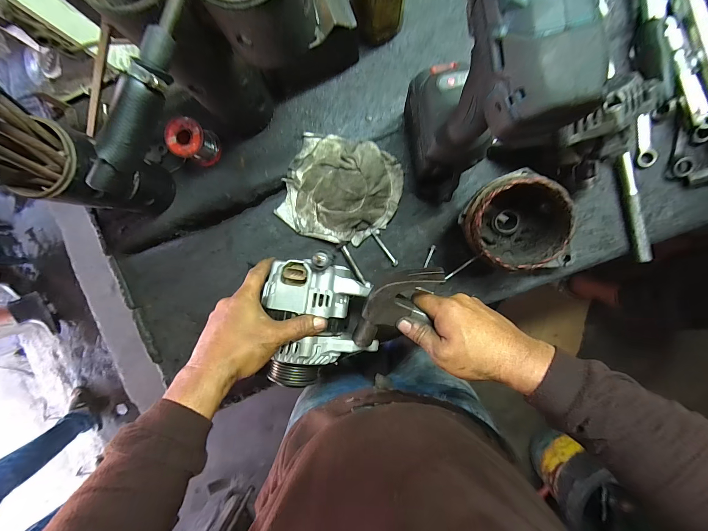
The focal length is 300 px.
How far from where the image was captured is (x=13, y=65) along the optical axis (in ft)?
4.106

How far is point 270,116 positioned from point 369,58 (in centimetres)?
16.5

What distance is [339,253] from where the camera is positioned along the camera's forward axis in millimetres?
464

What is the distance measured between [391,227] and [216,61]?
0.948 feet

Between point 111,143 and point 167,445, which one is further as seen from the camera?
point 167,445

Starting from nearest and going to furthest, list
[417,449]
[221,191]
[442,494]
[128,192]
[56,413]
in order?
[442,494]
[417,449]
[128,192]
[221,191]
[56,413]

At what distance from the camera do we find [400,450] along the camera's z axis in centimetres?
25.7

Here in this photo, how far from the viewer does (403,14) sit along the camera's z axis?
421 mm

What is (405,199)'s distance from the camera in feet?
1.474

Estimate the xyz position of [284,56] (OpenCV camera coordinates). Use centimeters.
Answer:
(-6.7, -20.1, 28.9)

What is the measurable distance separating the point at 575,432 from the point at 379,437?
171 millimetres

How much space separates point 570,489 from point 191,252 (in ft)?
4.147

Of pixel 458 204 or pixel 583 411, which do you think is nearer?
pixel 583 411

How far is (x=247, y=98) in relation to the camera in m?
0.383

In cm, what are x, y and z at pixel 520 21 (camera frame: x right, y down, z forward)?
(8.9, -13.1, 16.1)

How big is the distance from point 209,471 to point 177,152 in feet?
4.887

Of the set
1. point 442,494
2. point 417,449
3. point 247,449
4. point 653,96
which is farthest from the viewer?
point 247,449

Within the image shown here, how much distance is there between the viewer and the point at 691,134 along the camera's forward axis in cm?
37.7

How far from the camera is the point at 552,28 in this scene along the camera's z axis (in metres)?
0.156

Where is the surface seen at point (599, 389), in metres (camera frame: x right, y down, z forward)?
(0.210, 0.106, 0.257)

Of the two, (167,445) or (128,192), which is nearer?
(167,445)

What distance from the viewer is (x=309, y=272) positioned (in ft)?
1.204

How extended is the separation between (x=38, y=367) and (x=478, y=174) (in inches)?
109.63
